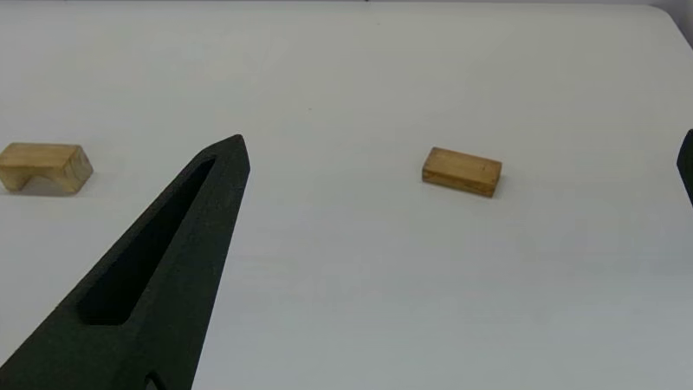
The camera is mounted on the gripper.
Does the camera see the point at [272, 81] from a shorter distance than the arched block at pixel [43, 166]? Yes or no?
no
